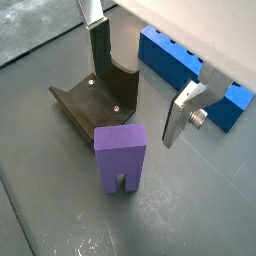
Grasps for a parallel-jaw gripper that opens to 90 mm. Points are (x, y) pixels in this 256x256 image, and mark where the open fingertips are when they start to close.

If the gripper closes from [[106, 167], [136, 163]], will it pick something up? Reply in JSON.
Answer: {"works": false, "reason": "too_narrow"}

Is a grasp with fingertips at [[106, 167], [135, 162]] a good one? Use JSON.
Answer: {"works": false, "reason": "too_narrow"}

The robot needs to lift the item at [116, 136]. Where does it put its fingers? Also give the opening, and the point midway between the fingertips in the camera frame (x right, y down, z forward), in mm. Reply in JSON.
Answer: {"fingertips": [[84, 162], [155, 154]], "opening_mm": 83, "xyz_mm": [-5, 27, 181]}

